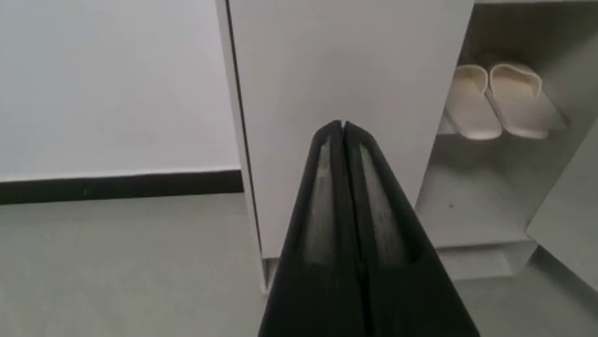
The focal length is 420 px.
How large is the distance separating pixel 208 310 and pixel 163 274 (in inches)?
5.66

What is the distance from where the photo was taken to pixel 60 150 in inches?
39.37

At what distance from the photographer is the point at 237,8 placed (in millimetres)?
445

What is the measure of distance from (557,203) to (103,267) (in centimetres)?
98.6

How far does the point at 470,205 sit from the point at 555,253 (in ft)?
0.600

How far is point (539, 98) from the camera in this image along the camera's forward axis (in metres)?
0.773

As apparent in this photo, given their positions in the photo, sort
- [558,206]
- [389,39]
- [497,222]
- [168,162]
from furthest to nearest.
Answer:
[168,162] → [497,222] → [558,206] → [389,39]

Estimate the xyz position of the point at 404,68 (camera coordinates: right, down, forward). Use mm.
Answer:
(133, -127, 525)

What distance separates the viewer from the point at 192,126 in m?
0.972

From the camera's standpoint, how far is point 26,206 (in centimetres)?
111.2

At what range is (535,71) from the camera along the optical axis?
81.9cm

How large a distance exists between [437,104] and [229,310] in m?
0.642

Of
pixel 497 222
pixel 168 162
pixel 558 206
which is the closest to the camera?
pixel 558 206

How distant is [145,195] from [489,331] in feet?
2.917

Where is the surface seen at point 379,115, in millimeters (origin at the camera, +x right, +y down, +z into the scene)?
(112, -74, 579)

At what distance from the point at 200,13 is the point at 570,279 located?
39.72 inches

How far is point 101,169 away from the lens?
1051 millimetres

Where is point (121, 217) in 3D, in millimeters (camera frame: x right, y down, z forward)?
(-459, 124, 1088)

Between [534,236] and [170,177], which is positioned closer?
[534,236]

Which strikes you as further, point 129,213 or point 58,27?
point 129,213

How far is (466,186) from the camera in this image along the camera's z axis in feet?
3.099

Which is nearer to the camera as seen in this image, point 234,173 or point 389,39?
point 389,39

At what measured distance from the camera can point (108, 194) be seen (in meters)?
1.100
